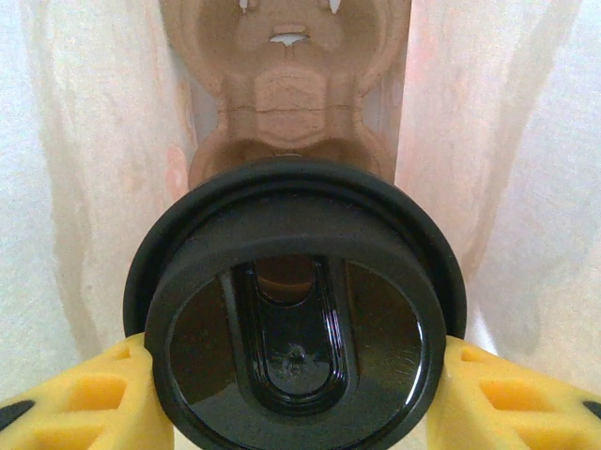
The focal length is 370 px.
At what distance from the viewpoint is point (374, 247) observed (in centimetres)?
7.2

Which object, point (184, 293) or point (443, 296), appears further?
point (443, 296)

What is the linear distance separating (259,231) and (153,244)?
0.097 ft

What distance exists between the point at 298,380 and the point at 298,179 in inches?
1.84

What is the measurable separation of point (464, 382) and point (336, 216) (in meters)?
0.041

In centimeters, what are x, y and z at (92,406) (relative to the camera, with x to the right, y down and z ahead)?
(-3.9, 3.4, 6.6)

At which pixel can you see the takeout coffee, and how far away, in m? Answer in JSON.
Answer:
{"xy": [296, 328], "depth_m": 0.085}

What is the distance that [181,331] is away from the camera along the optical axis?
0.251 ft

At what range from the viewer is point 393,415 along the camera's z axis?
84mm

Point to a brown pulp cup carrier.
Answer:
(286, 94)

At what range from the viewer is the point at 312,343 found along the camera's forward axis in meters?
0.085

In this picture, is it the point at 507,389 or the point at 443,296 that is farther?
the point at 443,296

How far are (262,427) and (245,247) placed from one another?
45 millimetres

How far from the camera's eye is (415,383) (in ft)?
0.241

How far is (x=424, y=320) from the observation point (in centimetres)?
7.8

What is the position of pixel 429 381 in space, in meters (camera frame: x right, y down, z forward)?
(0.024, 0.031, 0.070)

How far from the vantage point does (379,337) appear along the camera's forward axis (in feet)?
0.266

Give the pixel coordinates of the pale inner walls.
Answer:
[85,159]

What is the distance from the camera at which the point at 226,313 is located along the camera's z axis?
3.02 inches
